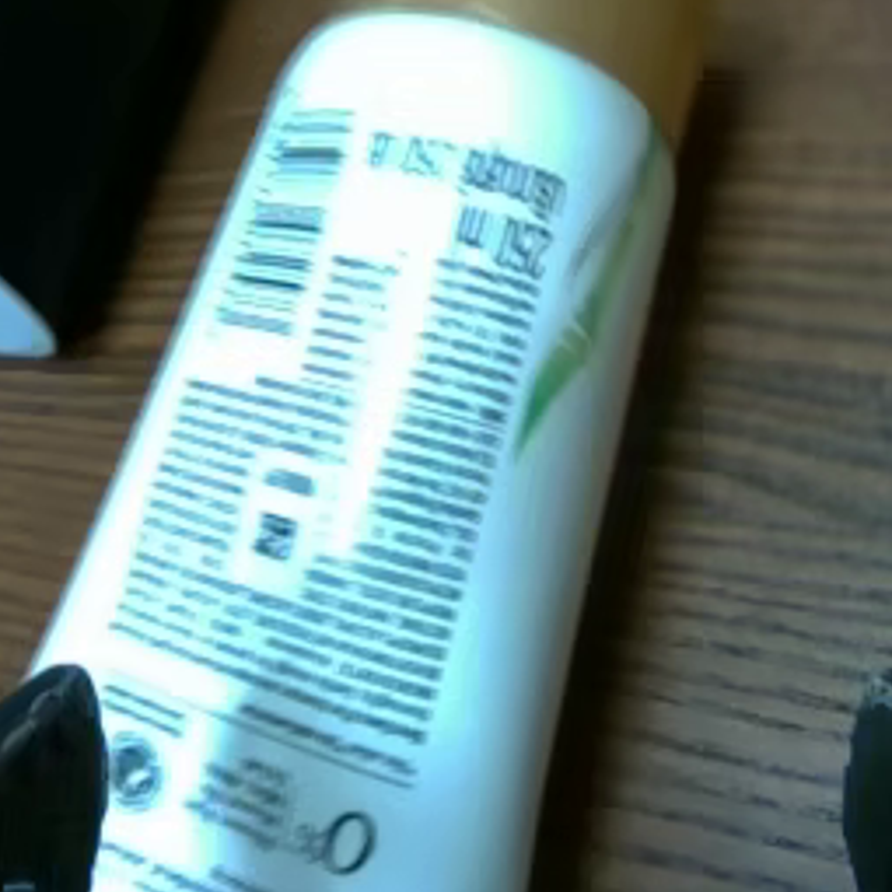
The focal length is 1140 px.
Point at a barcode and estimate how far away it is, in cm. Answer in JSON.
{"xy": [274, 267], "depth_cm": 12.3}
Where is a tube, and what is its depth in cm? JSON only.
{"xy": [320, 610], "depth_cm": 11.0}
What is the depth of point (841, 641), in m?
0.124
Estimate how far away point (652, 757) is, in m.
0.128
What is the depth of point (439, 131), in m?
0.121
